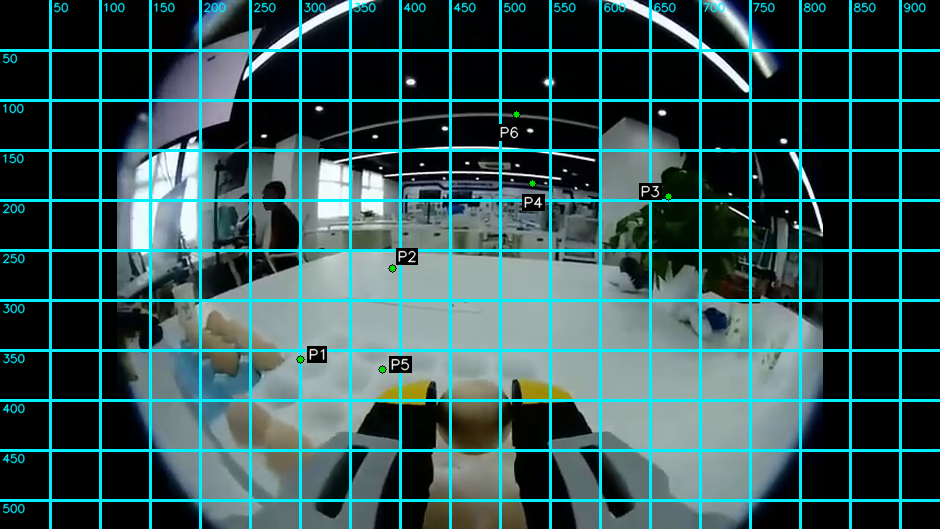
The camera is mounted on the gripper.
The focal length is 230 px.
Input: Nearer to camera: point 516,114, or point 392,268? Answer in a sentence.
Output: Point 516,114 and point 392,268 differ in depth, and the closer of them is point 392,268.
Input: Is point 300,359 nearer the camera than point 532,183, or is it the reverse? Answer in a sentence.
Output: Of the two, point 300,359 and point 532,183, the one nearest the camera is point 300,359.
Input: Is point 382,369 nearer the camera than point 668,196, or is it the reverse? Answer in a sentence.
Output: In the depth comparison of point 382,369 and point 668,196, the closer one is point 382,369.
